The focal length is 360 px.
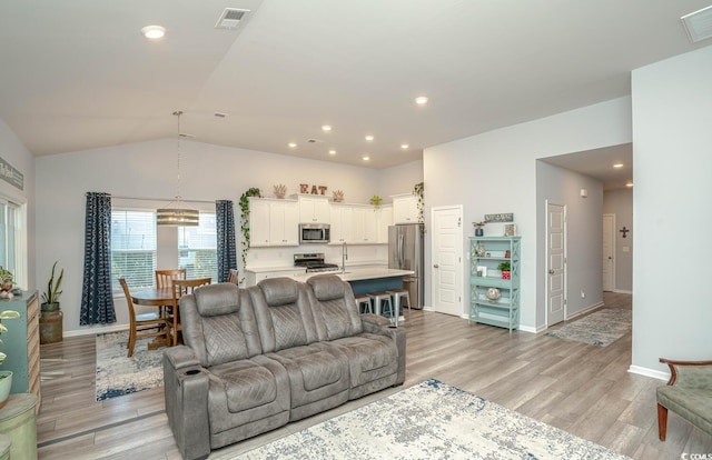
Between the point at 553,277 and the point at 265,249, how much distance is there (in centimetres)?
553

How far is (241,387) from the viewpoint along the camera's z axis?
2.76 metres

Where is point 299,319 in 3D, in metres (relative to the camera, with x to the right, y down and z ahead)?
(-0.60, 0.96, 3.88)

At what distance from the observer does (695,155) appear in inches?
146

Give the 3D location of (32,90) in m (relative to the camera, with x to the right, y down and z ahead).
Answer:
(-2.91, -1.26, 3.27)

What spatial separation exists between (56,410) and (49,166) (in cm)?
418

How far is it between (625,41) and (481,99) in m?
1.65

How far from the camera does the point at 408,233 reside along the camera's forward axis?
7.79 metres

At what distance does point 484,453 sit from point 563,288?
193 inches

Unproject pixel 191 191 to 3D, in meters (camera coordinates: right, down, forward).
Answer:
(-3.12, -0.73, 6.91)

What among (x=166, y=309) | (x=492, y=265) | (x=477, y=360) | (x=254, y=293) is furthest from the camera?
(x=492, y=265)

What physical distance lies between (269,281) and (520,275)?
4273 mm

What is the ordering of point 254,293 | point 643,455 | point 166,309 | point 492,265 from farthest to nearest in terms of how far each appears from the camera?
1. point 492,265
2. point 166,309
3. point 254,293
4. point 643,455

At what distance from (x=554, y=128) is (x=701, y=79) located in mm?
1956

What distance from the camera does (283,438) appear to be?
2.85 m

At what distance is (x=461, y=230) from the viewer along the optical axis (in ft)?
22.7

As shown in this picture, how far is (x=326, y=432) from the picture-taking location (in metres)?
2.92

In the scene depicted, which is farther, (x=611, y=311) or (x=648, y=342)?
(x=611, y=311)

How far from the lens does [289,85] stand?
4.23 meters

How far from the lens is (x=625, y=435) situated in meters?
2.87

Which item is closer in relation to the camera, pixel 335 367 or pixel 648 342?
pixel 335 367

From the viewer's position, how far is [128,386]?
152 inches

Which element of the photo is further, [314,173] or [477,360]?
[314,173]
